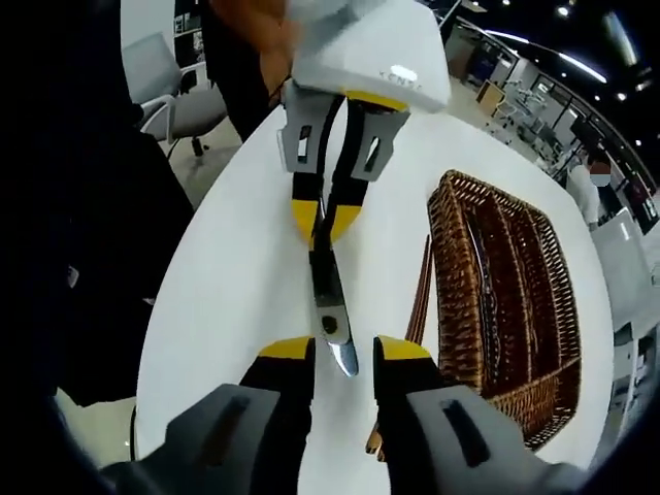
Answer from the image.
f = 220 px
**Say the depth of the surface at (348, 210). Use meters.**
0.186 m

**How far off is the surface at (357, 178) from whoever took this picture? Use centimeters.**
16.8 cm

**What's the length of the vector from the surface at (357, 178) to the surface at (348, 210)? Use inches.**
1.2 in

